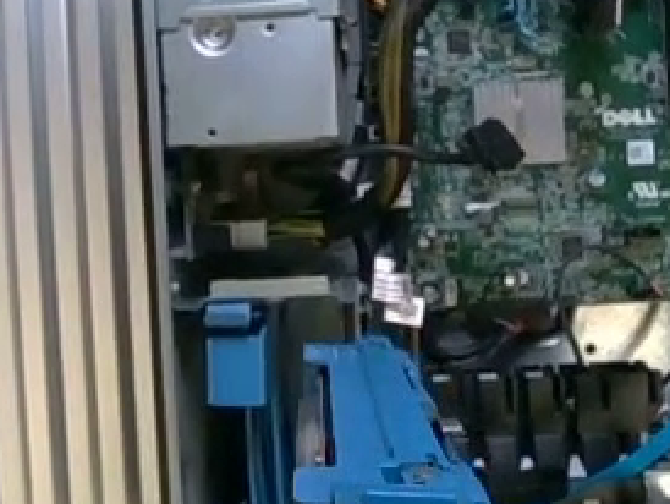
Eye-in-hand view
Prompt: Camera distance of the surface at (536, 358)?
a. 28.6 cm
b. 16.0 cm
c. 9.0 cm
d. 50.9 cm
Response: d.

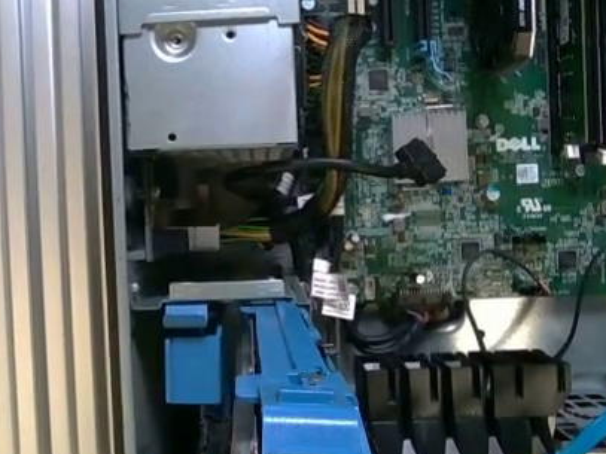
Prompt: Camera distance of the surface at (168, 355)?
a. 22.3 cm
b. 15.1 cm
Response: a.

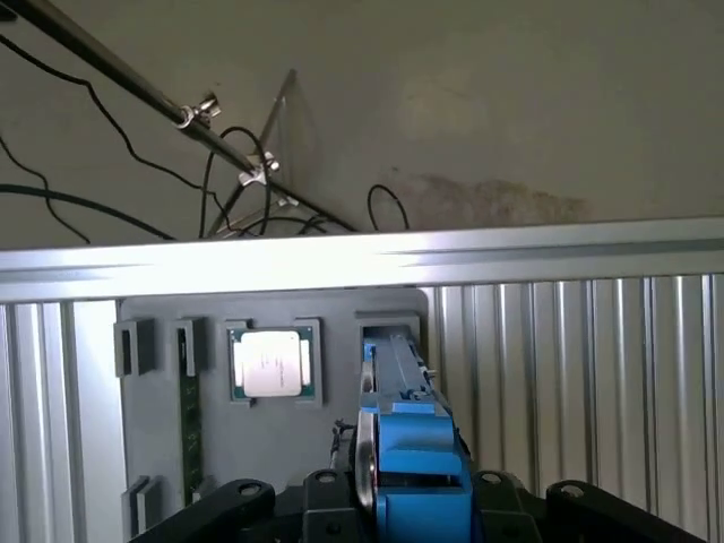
Prompt: Camera distance of the surface at (362, 106)?
a. 113.6 cm
b. 167.5 cm
Response: a.

